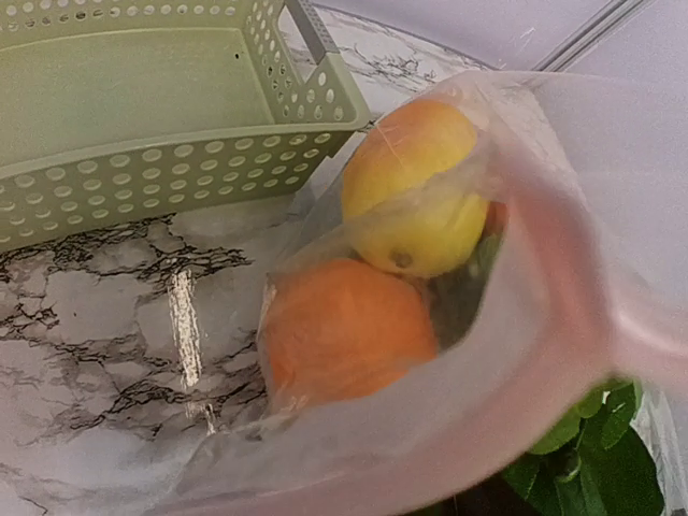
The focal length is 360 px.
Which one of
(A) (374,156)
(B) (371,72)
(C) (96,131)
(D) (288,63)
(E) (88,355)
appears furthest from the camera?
(B) (371,72)

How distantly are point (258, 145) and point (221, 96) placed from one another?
0.395 feet

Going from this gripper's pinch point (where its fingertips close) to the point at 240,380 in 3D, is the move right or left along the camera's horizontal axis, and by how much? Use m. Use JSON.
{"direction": "left", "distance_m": 0.063}

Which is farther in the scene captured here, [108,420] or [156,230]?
[156,230]

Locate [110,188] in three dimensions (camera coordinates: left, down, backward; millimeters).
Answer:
(115, -37, -145)

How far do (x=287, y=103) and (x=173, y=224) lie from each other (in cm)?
11.7

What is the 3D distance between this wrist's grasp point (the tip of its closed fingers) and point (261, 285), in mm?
142

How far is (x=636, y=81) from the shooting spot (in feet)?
1.421

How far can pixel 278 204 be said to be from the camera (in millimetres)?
242

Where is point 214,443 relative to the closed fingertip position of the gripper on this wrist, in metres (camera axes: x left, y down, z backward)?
(0.074, 0.043, -0.077)

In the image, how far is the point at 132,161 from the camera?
13.5 cm

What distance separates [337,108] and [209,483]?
221 mm

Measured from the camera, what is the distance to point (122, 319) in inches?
6.70

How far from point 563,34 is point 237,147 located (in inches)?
25.93

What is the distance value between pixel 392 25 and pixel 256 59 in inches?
11.46

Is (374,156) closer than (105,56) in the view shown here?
Yes

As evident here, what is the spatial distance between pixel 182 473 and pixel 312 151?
0.192 meters

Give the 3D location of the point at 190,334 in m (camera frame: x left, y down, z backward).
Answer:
(0.089, 0.039, -0.186)

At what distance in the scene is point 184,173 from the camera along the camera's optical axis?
16.4 centimetres

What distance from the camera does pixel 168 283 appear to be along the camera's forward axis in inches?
7.46

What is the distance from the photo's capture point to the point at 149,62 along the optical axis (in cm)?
22.8

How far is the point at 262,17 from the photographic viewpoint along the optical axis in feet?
0.814

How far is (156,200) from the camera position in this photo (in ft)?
0.579

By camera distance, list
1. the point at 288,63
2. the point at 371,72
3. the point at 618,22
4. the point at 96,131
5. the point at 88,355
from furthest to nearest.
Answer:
1. the point at 618,22
2. the point at 371,72
3. the point at 288,63
4. the point at 96,131
5. the point at 88,355

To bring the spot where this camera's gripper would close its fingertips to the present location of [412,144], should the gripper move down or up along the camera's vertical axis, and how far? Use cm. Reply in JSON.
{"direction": "up", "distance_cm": 9.7}

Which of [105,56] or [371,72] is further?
[371,72]

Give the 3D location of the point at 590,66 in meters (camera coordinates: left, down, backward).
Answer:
(-0.446, -0.370, -0.502)
